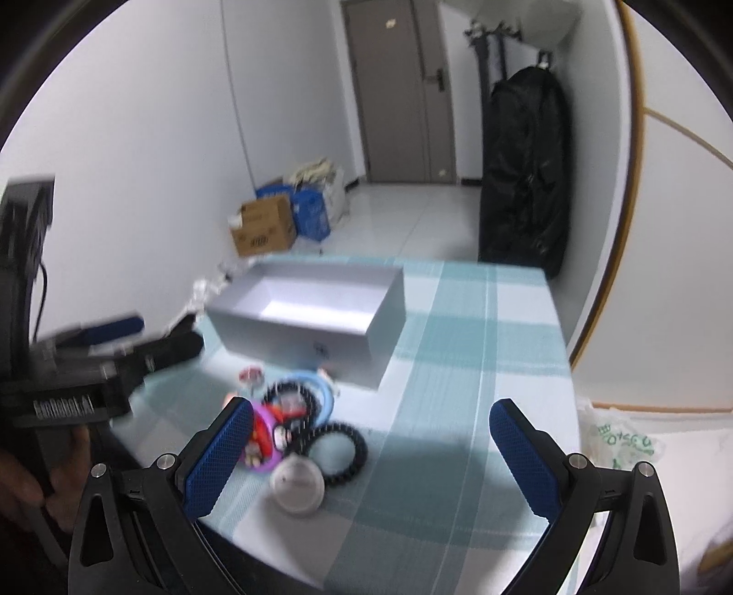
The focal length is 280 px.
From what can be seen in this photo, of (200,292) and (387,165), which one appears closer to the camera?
(200,292)

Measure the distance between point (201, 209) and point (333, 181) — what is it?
0.785m

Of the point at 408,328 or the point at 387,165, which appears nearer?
the point at 408,328

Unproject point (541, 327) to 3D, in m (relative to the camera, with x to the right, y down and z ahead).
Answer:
(0.173, 0.010, 0.255)

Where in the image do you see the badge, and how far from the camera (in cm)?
(298, 484), 16.6 cm

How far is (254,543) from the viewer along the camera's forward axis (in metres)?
0.130

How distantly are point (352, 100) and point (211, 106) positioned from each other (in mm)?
1562

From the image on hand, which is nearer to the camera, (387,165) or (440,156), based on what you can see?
(440,156)

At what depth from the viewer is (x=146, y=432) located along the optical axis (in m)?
0.200

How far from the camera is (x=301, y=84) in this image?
1.385m

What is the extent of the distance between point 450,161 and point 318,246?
158.9 cm

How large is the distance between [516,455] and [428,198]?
85.02 inches

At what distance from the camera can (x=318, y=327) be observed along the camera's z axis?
0.204m

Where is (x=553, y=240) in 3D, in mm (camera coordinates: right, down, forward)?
(313, -135, 407)

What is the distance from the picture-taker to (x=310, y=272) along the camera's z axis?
0.300 meters

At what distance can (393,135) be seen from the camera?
2.127m

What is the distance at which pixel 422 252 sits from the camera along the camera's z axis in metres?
1.303

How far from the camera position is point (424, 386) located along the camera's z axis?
0.226 meters
